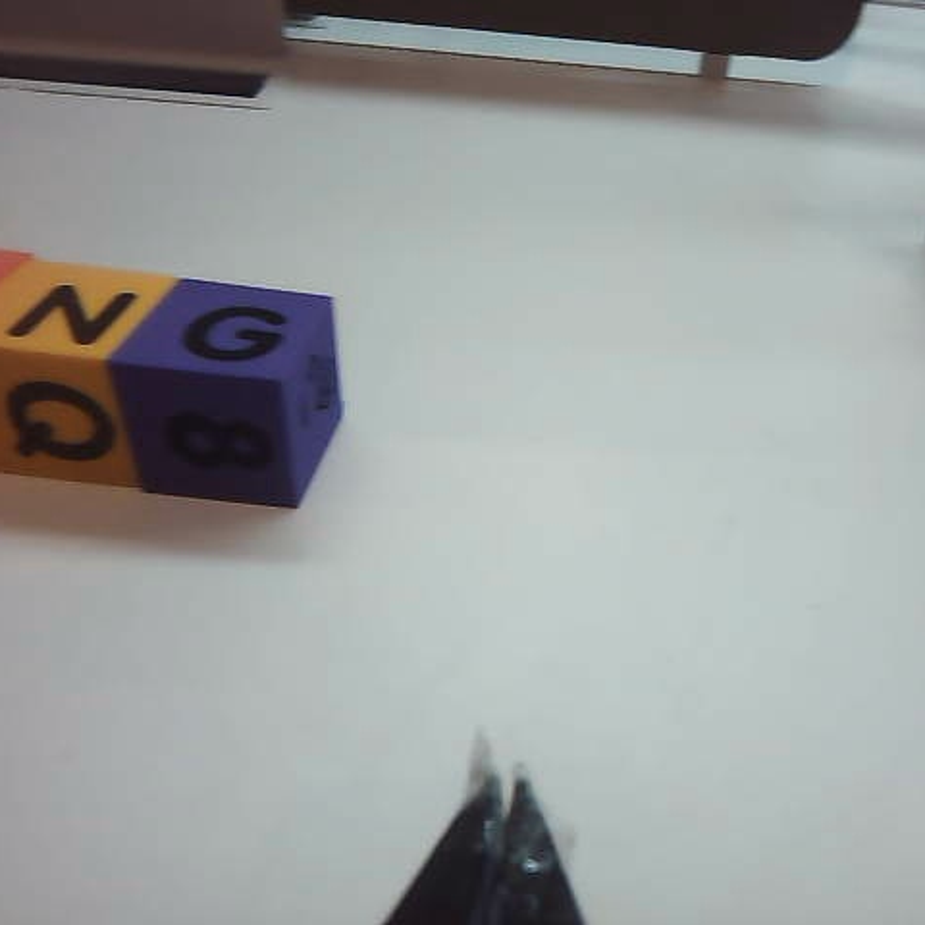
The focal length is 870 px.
**Which way is the purple block, left or right of the gripper jaws?**
Hmm, left.

**What's the depth of the purple block in this frame?**
258 mm, roughly.

